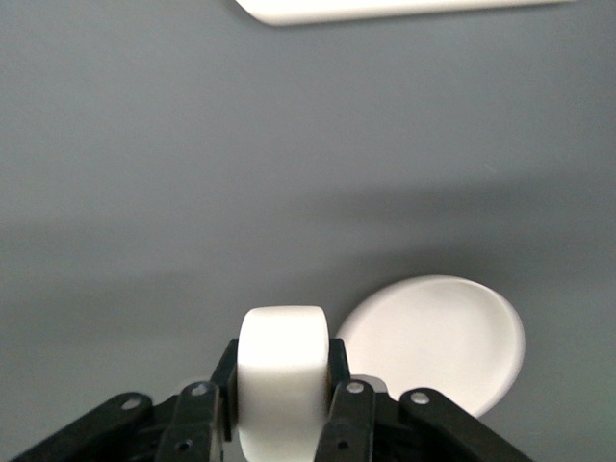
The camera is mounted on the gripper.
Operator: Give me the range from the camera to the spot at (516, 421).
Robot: 46.6 cm
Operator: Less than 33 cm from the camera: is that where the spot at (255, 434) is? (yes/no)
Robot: yes
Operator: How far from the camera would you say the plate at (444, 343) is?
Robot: 41.6 cm
